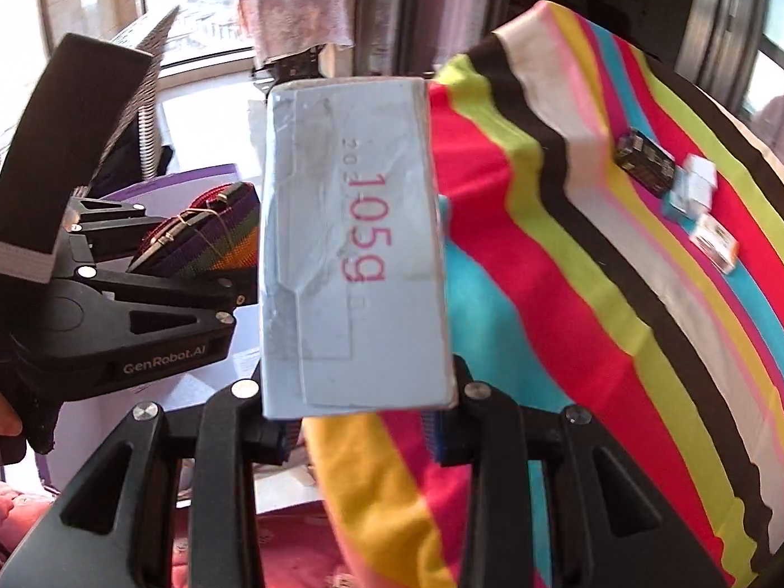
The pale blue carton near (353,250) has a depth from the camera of 7.4 cm.
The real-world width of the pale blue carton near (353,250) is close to 4.1 cm.
